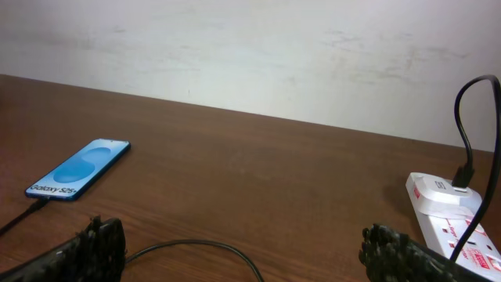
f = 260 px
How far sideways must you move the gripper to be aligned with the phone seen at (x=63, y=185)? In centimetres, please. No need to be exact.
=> 27 to the left
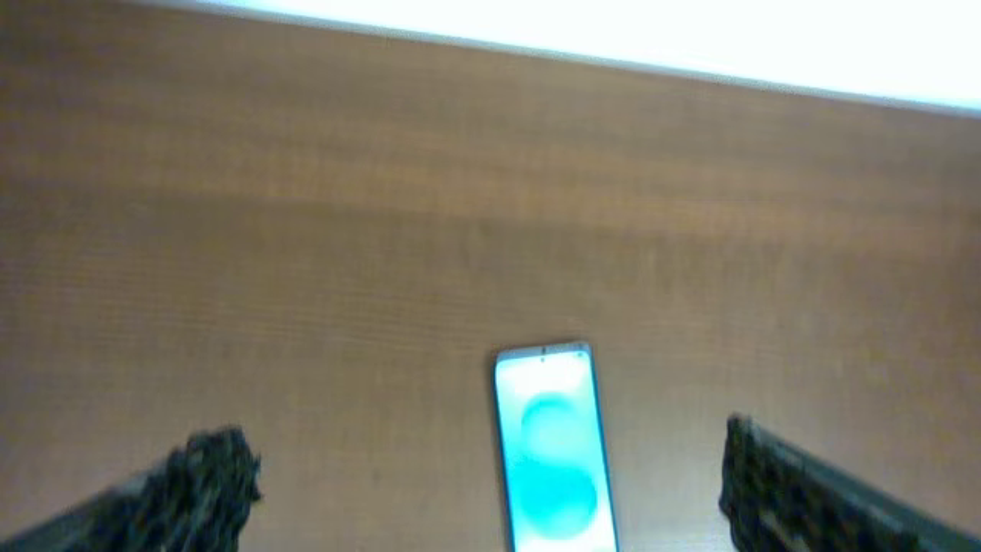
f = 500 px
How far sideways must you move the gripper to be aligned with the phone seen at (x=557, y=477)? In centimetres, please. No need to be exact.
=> 5 to the right
